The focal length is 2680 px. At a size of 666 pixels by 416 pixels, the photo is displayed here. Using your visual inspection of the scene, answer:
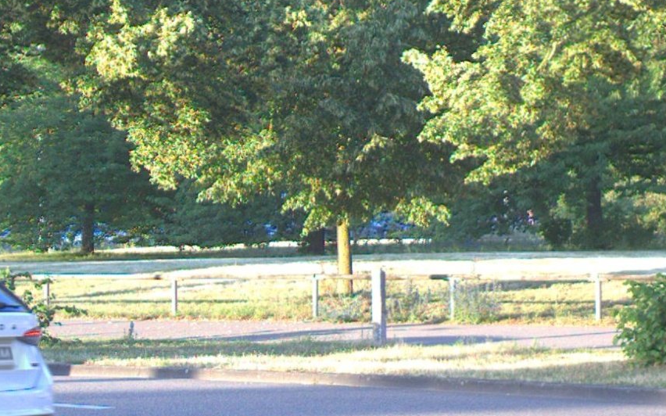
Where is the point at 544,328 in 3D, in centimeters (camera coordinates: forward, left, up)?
(3539, -277, -157)

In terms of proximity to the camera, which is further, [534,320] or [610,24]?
[534,320]

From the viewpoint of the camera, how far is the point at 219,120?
3324 cm

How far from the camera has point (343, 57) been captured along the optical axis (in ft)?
127

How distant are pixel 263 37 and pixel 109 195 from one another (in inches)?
1774

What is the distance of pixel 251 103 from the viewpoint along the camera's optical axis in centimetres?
3349

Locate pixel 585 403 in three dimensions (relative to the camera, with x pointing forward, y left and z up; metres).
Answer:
(24.44, -2.28, -1.76)

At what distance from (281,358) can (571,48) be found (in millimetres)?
5607

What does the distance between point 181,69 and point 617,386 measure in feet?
29.7

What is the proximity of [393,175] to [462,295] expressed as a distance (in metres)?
2.13

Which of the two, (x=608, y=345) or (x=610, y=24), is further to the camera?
(x=608, y=345)

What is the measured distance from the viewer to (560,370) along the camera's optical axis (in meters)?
27.3

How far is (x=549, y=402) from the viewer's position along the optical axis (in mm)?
24458

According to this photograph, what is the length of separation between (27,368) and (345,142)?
2381cm

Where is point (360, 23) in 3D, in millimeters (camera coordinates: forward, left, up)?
(39074, -405, 2661)

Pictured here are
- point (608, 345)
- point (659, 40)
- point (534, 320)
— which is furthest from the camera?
point (534, 320)

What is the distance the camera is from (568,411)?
76.0 ft

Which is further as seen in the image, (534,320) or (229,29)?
(534,320)

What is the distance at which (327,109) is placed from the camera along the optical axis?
129ft

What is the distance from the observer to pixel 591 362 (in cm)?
2960

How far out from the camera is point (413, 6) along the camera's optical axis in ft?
125

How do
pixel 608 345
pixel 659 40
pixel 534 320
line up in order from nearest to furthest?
1. pixel 659 40
2. pixel 608 345
3. pixel 534 320

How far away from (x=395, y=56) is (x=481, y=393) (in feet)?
40.6
